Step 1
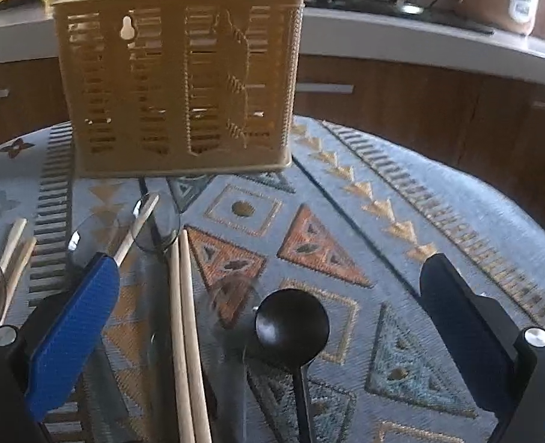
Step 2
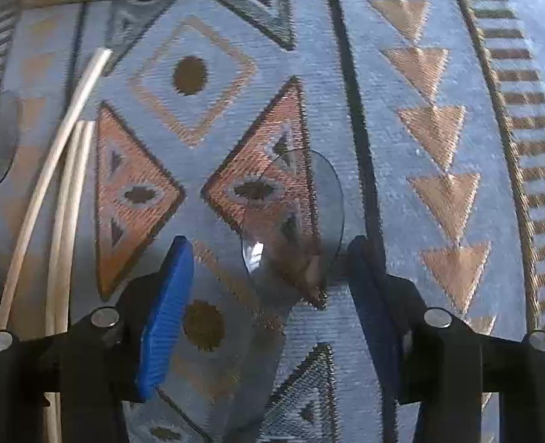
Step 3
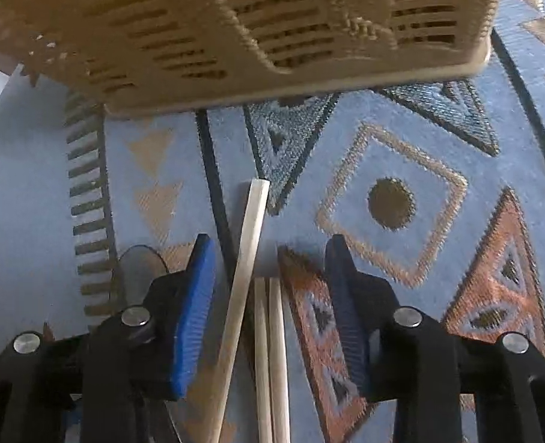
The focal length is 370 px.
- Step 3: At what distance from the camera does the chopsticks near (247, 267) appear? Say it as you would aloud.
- Fourteen centimetres.
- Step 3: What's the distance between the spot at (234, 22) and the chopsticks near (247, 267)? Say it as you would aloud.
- Nine centimetres.
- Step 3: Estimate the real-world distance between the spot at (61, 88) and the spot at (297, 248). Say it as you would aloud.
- Eighteen centimetres.
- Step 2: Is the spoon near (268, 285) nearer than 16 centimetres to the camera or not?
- Yes.
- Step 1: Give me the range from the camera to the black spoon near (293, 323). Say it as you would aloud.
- Eighteen centimetres.
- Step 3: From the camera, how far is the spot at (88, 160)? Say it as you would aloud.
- Eighteen centimetres.
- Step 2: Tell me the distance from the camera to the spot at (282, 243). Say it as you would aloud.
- Twelve centimetres.
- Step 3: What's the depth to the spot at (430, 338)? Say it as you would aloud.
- Eight centimetres.
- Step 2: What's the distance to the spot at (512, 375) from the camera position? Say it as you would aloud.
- Seven centimetres.
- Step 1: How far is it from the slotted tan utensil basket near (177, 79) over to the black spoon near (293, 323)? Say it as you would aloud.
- Eighteen centimetres.
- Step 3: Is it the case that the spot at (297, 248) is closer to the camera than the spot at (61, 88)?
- Yes.
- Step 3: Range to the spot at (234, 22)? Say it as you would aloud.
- Ten centimetres.
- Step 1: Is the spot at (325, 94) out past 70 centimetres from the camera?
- No.
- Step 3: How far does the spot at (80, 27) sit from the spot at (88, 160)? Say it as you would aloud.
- Nine centimetres.
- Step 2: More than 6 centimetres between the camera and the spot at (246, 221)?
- Yes.
